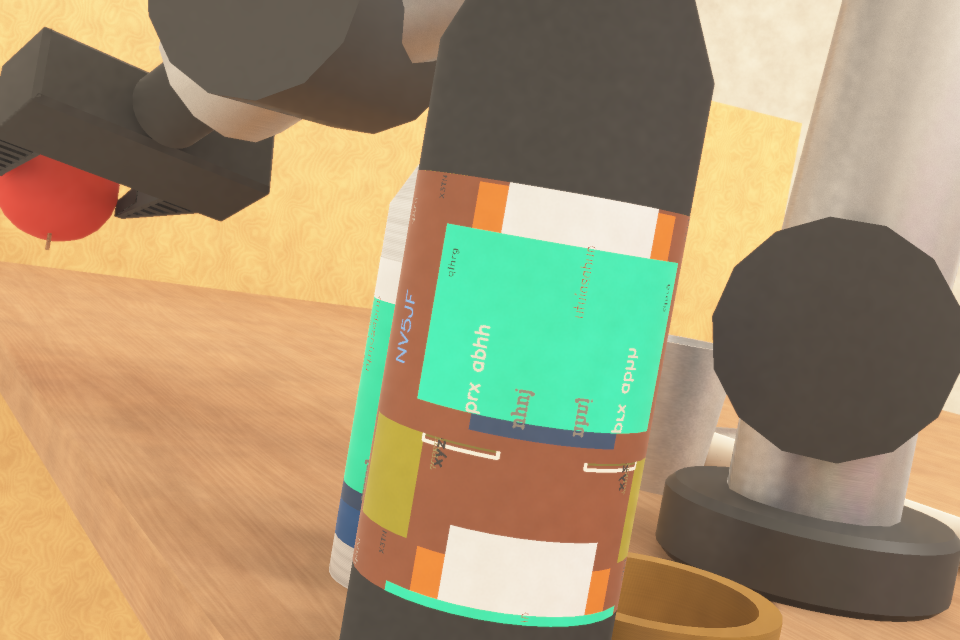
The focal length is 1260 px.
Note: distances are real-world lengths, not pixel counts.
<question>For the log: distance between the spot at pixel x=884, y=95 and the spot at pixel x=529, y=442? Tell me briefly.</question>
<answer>Around 30.8 centimetres.</answer>
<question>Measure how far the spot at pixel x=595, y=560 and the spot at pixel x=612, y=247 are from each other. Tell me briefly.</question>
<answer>Approximately 8.2 centimetres.</answer>
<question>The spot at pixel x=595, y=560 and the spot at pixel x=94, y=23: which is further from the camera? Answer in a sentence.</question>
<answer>I think the spot at pixel x=94, y=23.</answer>
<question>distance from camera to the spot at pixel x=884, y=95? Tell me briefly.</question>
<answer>54.4 centimetres.</answer>
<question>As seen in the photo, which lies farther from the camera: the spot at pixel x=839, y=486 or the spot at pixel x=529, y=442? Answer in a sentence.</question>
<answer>The spot at pixel x=839, y=486 is the more distant one.</answer>
